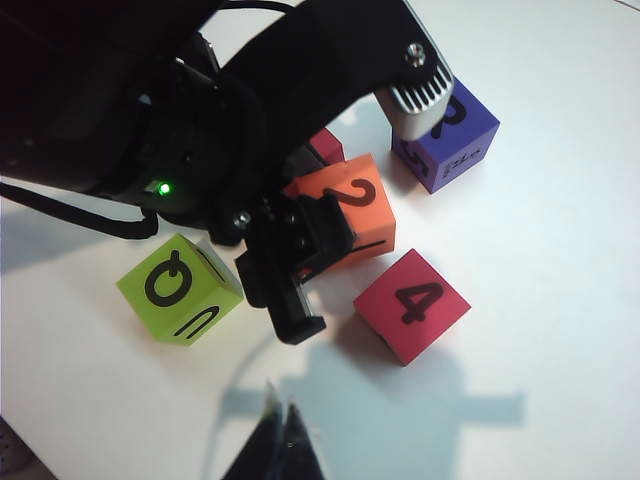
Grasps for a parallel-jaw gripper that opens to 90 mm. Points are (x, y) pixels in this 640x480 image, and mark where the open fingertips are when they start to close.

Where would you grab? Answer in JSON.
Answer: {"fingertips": [[364, 348], [449, 275]]}

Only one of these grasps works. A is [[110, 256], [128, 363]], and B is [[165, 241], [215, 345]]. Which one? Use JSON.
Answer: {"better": "B", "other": "slips"}

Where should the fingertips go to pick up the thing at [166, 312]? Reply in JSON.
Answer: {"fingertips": [[144, 329], [228, 258]]}

